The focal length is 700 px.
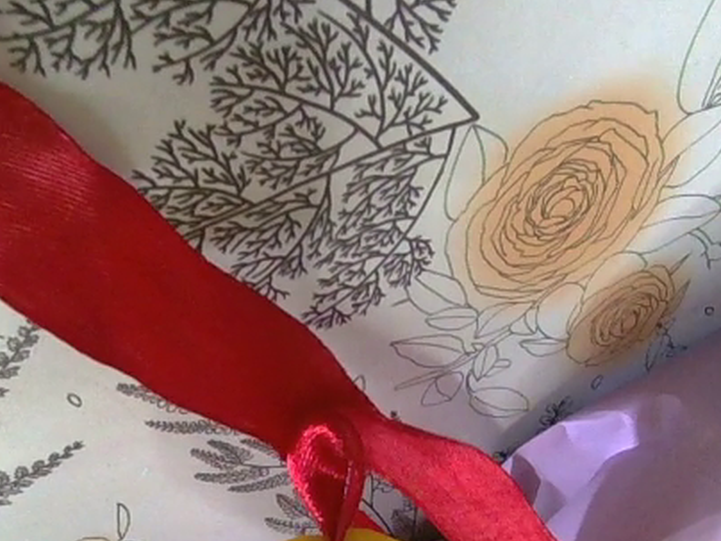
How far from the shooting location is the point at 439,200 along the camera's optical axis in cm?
10.6

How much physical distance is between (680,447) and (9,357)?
0.117m

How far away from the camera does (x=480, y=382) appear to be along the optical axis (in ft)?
0.465

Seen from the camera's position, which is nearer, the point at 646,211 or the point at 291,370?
the point at 291,370

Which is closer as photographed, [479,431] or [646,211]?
[646,211]

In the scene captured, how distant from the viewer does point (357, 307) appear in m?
0.113

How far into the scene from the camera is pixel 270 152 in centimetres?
8.8

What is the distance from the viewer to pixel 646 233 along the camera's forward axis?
13.3 cm

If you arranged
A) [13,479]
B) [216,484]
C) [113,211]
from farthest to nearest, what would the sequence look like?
[216,484] → [13,479] → [113,211]

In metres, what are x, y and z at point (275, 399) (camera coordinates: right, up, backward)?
(-0.013, -0.020, -0.104)

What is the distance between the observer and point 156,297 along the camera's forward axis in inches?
3.50

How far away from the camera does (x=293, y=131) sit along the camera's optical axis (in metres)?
0.088

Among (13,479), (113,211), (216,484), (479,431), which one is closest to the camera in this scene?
(113,211)

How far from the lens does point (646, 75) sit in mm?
108

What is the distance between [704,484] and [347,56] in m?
0.098

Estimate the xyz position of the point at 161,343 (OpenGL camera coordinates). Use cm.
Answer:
(-2.7, -1.0, -9.3)

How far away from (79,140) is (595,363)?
0.395ft

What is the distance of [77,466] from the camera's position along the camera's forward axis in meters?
0.108

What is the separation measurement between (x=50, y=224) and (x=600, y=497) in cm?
11.5

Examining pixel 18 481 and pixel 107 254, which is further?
pixel 18 481

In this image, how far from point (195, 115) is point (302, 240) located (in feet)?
0.083

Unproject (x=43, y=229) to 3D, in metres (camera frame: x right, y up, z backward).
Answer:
(-0.036, 0.005, -0.078)

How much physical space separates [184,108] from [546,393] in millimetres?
108
